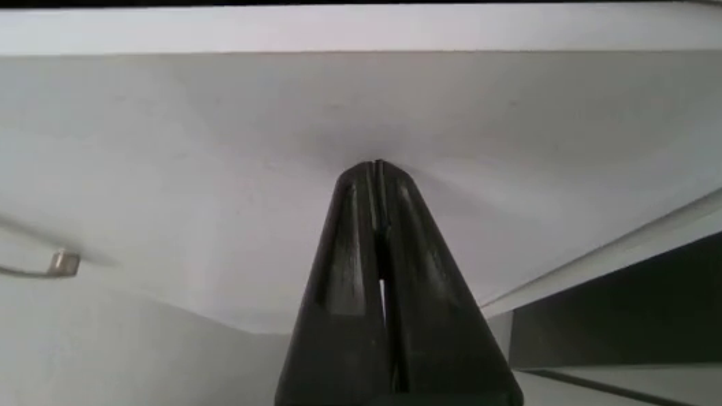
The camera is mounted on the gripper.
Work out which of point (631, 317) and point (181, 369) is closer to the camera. point (631, 317)
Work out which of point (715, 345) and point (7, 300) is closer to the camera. point (715, 345)
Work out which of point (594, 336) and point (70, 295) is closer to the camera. point (594, 336)
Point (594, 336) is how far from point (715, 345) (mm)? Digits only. 207
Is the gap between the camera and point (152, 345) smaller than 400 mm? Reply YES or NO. NO
